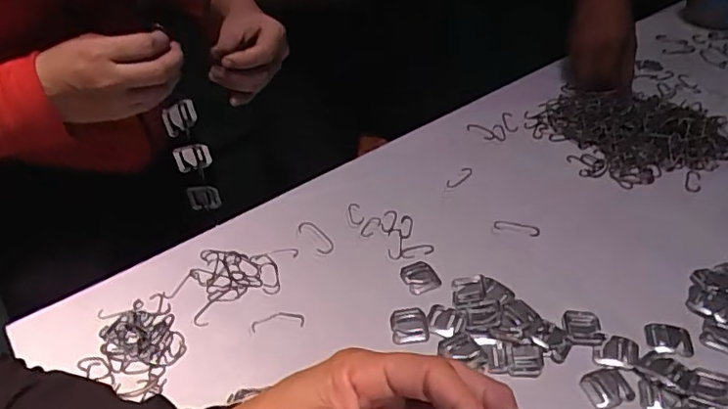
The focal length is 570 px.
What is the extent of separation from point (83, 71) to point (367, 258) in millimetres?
298

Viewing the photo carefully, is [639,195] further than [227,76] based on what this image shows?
Yes

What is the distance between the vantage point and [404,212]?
60.9cm

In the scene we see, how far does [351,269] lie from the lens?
0.556 m

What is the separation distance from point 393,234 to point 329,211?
0.253 ft

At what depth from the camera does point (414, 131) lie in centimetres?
73.2

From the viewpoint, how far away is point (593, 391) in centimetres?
44.5

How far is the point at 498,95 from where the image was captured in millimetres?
805

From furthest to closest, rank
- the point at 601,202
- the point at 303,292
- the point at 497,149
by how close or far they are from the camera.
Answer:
the point at 497,149, the point at 601,202, the point at 303,292

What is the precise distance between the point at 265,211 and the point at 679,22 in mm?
749

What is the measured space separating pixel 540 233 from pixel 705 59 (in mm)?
485

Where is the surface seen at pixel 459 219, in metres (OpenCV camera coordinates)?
(0.100, 0.016, 0.602)

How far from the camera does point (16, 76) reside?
46.0 centimetres

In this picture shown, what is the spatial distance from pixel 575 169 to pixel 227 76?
40.2cm

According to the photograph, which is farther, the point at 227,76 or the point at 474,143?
the point at 474,143

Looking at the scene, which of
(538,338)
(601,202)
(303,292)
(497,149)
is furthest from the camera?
(497,149)

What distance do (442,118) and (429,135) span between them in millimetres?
40

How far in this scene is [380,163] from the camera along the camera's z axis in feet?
2.252

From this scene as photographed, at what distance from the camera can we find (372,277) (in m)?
0.544

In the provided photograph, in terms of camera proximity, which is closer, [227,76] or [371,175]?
[227,76]

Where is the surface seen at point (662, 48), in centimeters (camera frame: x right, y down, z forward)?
(45.6, -23.8, 87.1)

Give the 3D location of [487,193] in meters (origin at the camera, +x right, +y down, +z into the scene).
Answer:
(0.138, -0.013, 0.636)

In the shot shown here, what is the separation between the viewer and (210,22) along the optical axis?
0.643m
